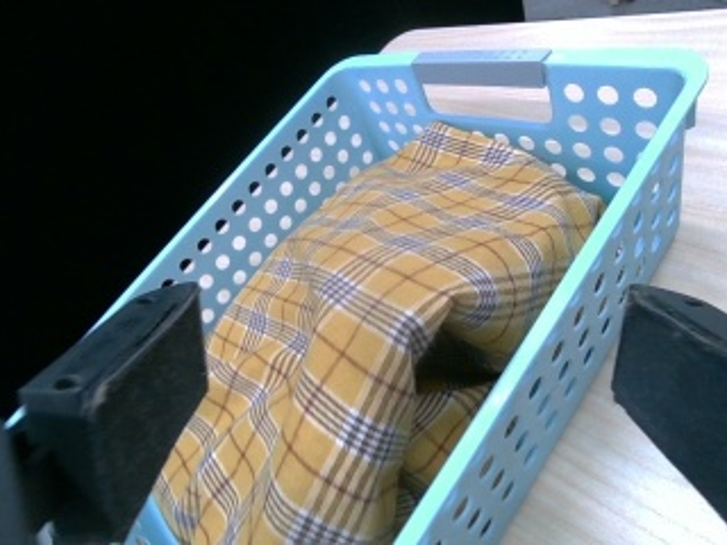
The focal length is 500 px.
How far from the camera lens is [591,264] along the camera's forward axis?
147 mm

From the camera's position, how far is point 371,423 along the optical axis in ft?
0.442

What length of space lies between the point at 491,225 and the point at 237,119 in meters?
1.018

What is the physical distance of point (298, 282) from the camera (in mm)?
230

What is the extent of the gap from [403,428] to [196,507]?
0.366 feet

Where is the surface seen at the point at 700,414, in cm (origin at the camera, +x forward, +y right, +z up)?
(7.5, 5.1, -2.2)

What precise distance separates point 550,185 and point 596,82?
0.046 m

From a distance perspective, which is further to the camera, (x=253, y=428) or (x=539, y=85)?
(x=539, y=85)

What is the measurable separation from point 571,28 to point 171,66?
2.758 ft

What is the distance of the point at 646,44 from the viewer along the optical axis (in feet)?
1.025

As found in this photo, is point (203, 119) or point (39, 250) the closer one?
point (39, 250)

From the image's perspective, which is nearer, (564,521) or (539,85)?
(564,521)

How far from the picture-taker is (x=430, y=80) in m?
0.270

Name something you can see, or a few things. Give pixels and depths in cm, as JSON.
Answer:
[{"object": "cloth", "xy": [382, 330], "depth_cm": 13.9}, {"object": "basket", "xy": [609, 112], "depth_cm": 21.0}]

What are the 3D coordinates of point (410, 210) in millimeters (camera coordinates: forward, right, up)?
(210, 20, 27)

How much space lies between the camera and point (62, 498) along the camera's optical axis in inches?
2.49

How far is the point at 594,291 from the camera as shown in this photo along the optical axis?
6.79 inches

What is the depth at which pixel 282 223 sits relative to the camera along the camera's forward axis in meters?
0.313
